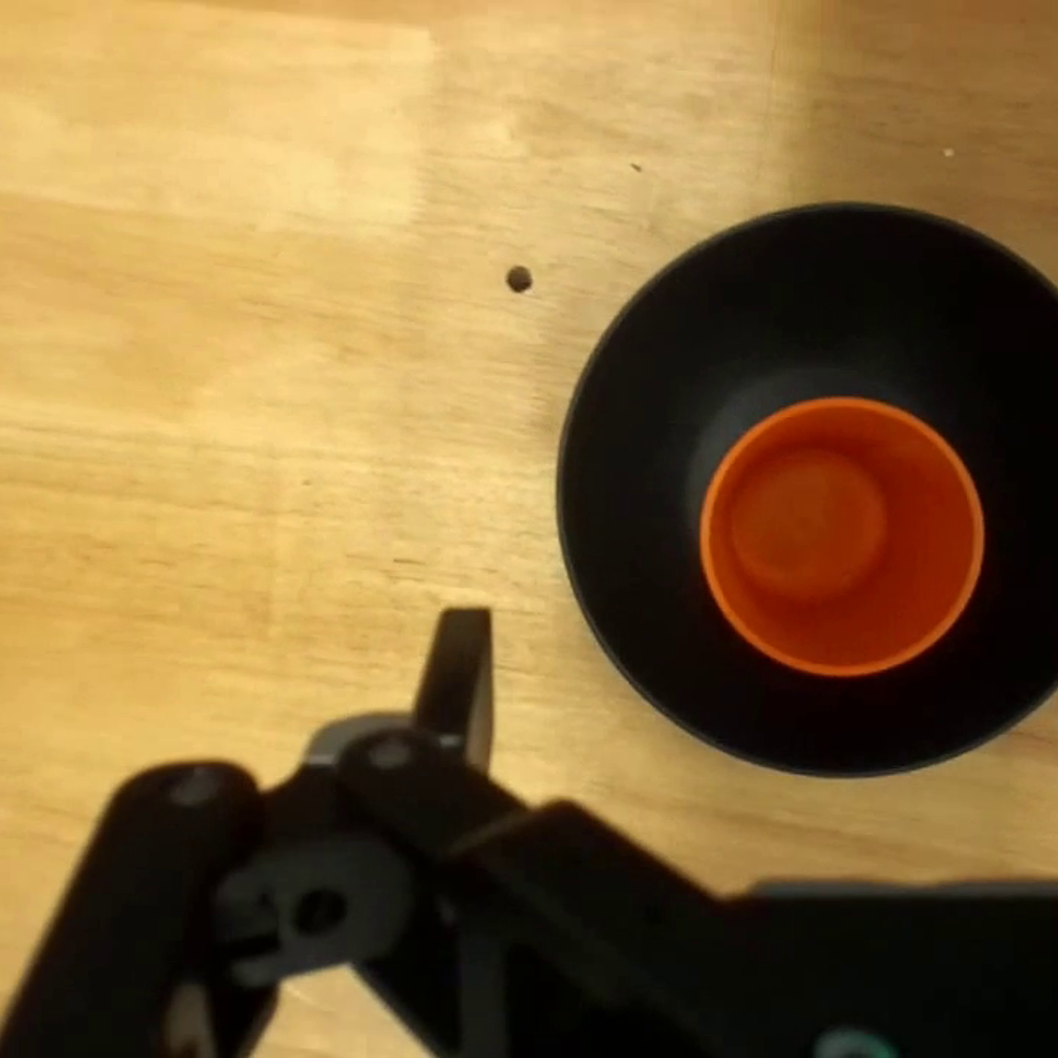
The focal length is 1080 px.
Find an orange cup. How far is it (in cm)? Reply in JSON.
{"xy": [838, 538], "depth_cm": 38.7}
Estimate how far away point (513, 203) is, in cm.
40.6
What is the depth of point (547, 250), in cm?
40.5
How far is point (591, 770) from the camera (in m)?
0.413
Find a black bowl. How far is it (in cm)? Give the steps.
Location: (1014, 381)
Edges: (847, 204), (847, 776)
Apparent size = 776 - 204 = 572 px
Physical size ≈ 17.7 cm
Distance = focal length × physical size / apparent size = 1080 × 17.7 / 572 = 33.4 cm
